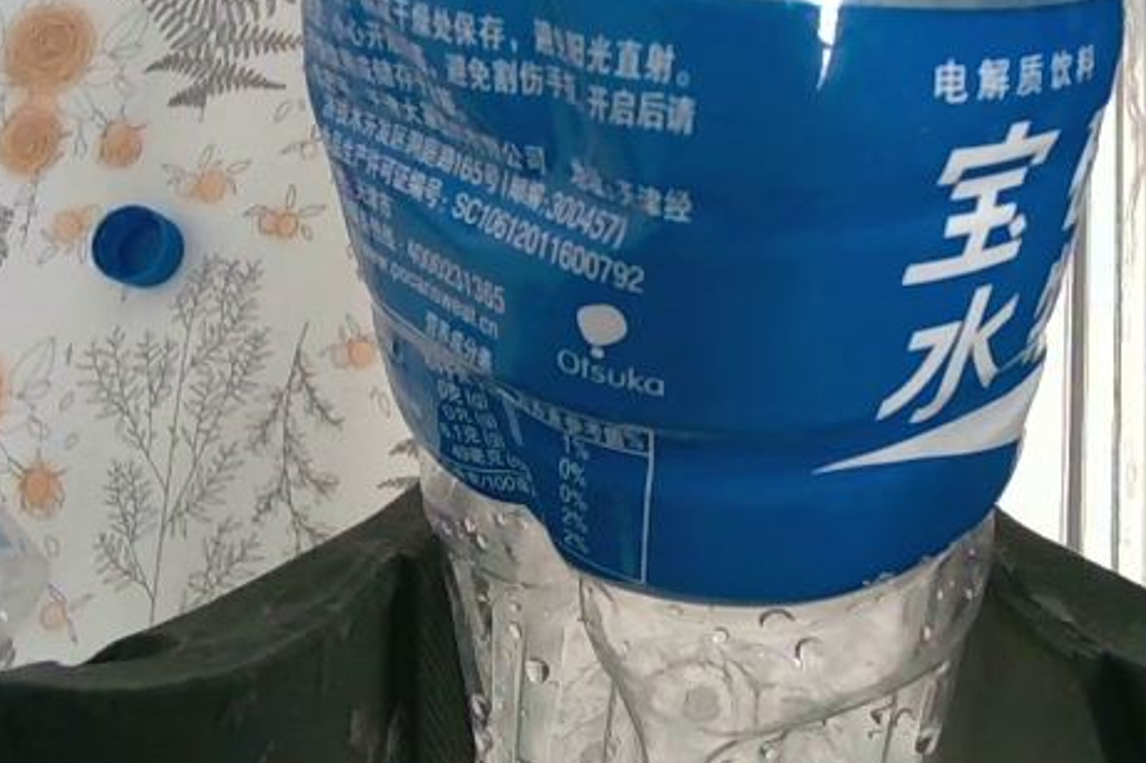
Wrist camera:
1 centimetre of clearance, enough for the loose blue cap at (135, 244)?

no

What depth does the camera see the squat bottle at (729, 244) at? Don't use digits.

six centimetres

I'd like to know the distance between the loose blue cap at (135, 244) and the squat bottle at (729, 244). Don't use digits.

thirty-nine centimetres

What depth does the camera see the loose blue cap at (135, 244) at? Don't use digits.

thirty-eight centimetres

